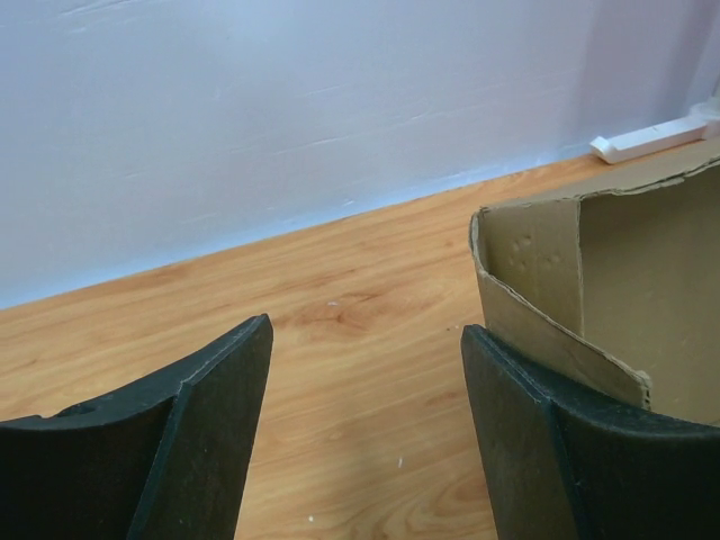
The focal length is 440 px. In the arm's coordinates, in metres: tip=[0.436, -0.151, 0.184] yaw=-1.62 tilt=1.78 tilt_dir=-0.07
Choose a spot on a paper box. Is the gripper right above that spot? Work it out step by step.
Paper box: at (560, 275)
Where the gripper would land: (396, 536)
Error right in the picture ≈ 0.053 m
Error up in the picture ≈ -0.020 m (measured parallel to the ground, though from here the point appears above the landing spot)
Picture right, in the arm's axes = (cos(yaw), sin(yaw)) = (cos(-1.62), sin(-1.62)) = (-0.049, -0.999)
Picture up, in the arm's axes = (-sin(yaw), cos(yaw)) = (0.999, -0.049)
Move = error right · picture right + error up · picture up = 0.053 · (-0.049, -0.999) + (-0.020) · (0.999, -0.049) = (-0.023, -0.052) m
Target = tip + move = (0.436, -0.151) + (-0.023, -0.052) = (0.413, -0.203) m
Distance to move = √((-0.023)² + (-0.052)²) = 0.057 m
Lined up (within 0.02 m)? 0.057 ≥ 0.02, so no
